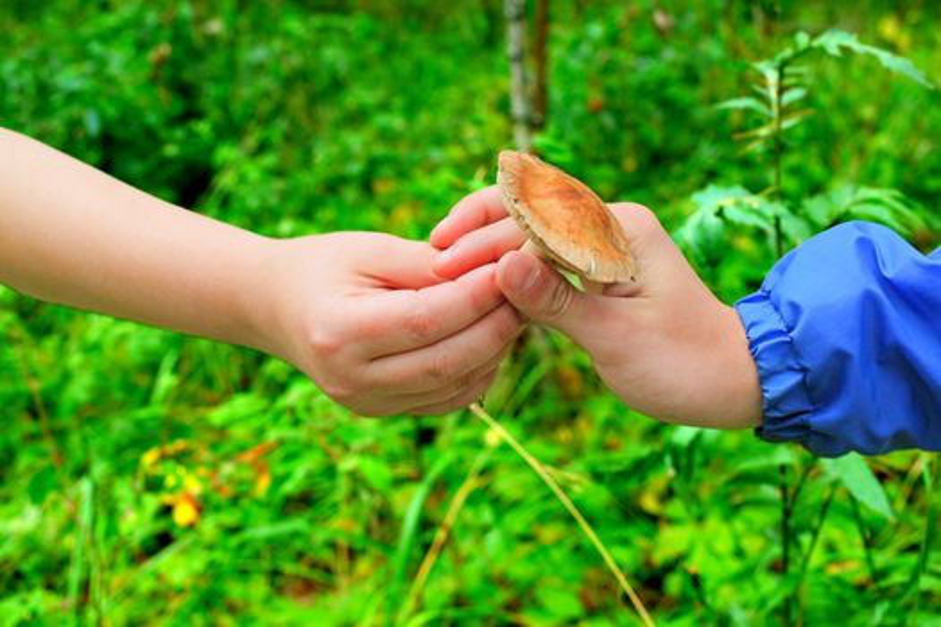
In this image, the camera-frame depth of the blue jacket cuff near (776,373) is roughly 0.49 m.
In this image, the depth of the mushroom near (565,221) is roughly 0.47 m.
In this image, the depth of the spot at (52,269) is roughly 0.53 m.
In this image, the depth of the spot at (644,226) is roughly 0.50 m.
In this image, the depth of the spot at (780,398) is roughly 0.49 m.
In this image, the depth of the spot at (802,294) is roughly 0.48 m.
